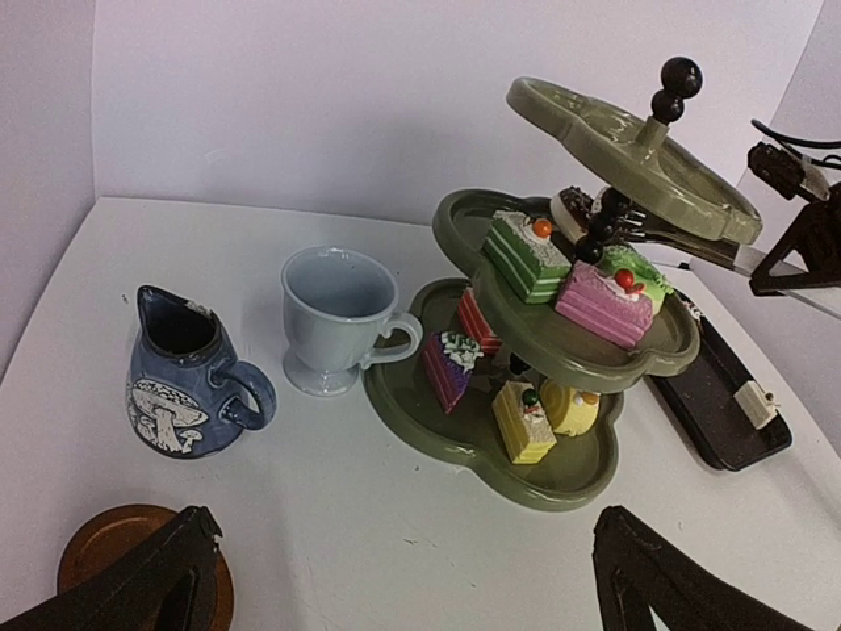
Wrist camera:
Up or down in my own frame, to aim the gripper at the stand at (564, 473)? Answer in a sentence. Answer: Go down.
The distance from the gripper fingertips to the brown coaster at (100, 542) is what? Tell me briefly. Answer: About 23.1 cm from the brown coaster.
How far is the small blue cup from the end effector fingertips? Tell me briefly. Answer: About 20.1 cm straight-line.
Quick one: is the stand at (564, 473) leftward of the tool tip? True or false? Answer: False.
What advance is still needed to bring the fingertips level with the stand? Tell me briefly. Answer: Around 19.4 cm to go.
